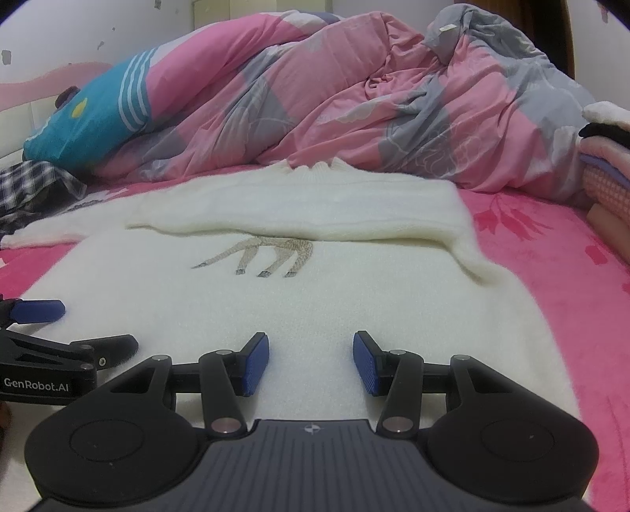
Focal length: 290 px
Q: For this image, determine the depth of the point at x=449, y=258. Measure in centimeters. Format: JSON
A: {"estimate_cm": 22.0}
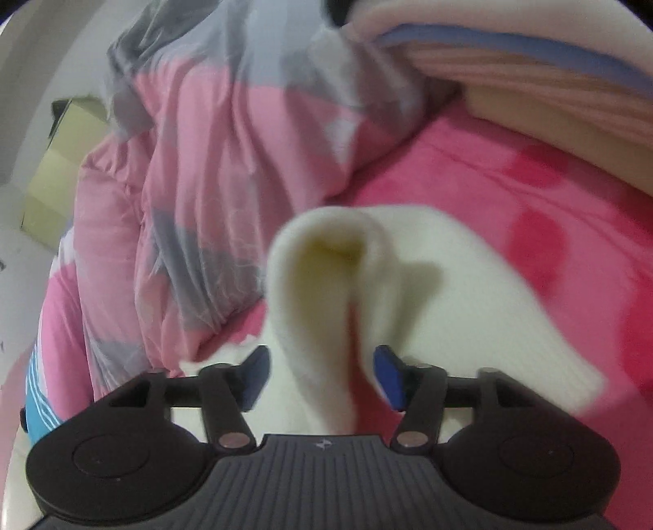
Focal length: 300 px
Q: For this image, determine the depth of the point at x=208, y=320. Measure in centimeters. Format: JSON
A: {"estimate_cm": 34.4}
